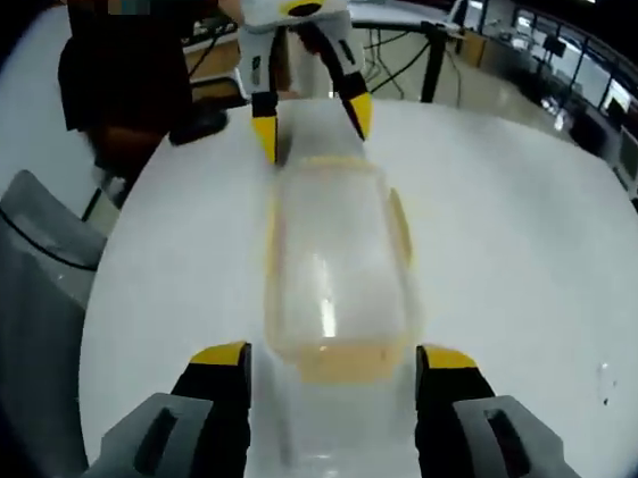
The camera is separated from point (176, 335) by 15.6 cm.
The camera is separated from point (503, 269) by 16.9 cm.
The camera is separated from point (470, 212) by 20.4 cm.
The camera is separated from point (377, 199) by 21.7 cm.
